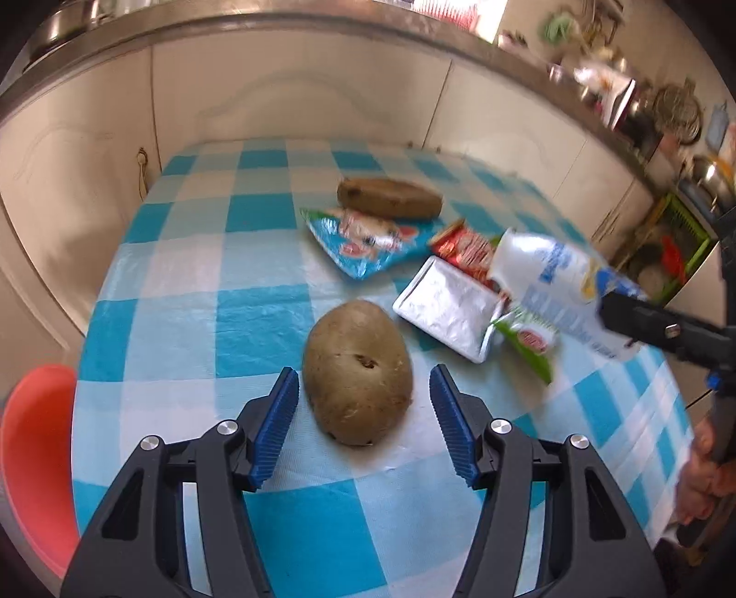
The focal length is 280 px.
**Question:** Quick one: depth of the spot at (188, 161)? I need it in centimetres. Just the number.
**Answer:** 25

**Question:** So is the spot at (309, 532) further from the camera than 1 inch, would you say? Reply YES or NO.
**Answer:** YES

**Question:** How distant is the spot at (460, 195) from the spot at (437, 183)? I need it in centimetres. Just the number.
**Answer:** 3

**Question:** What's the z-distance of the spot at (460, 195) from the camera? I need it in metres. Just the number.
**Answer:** 0.31

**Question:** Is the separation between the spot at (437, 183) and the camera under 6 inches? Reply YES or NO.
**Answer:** NO

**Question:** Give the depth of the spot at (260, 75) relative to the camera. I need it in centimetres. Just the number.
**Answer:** 25

